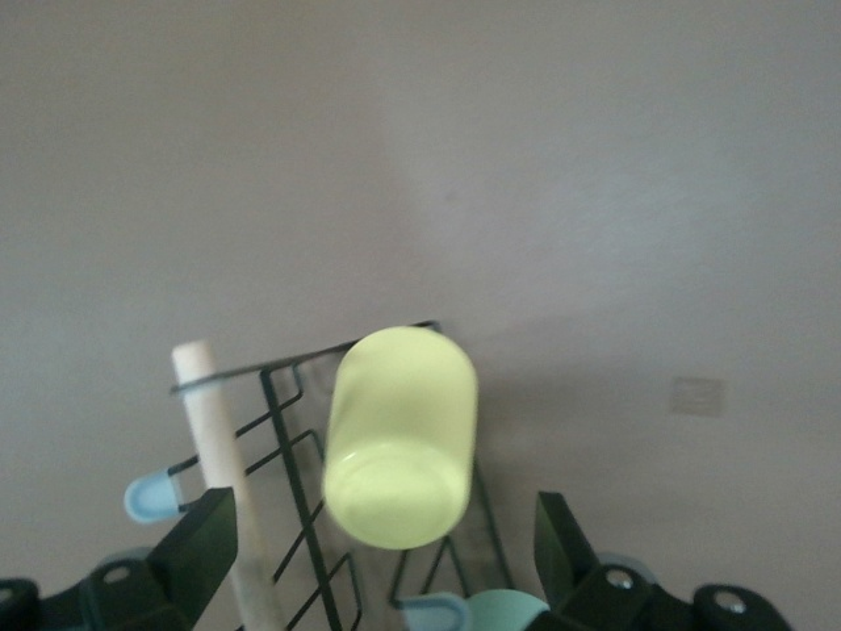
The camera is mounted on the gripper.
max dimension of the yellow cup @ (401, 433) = 4 in
